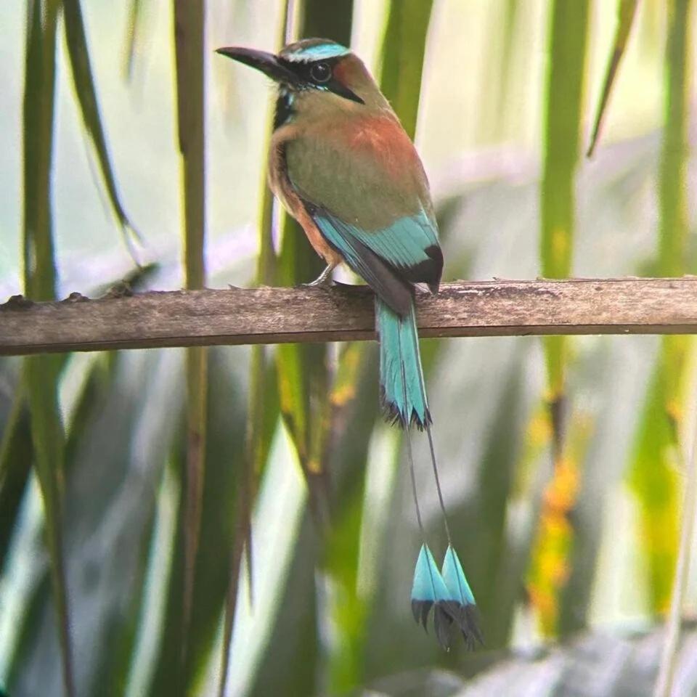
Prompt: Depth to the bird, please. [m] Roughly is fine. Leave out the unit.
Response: 0.67

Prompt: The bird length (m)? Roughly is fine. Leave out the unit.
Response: 0.31

